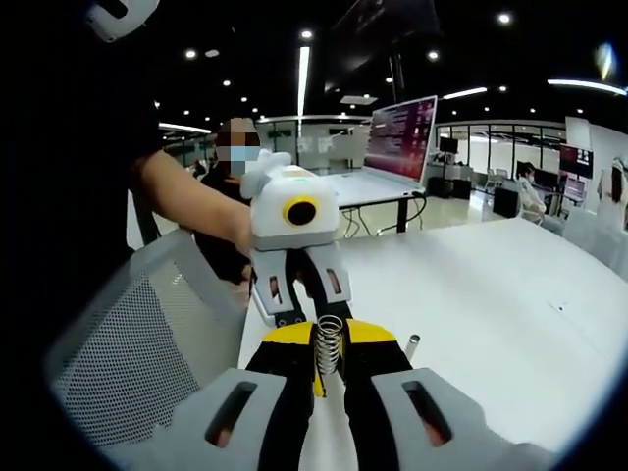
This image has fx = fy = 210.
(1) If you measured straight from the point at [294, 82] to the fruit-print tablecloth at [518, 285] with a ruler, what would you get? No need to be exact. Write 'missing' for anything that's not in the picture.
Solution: missing
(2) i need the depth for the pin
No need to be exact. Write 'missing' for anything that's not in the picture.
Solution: 0.2 m
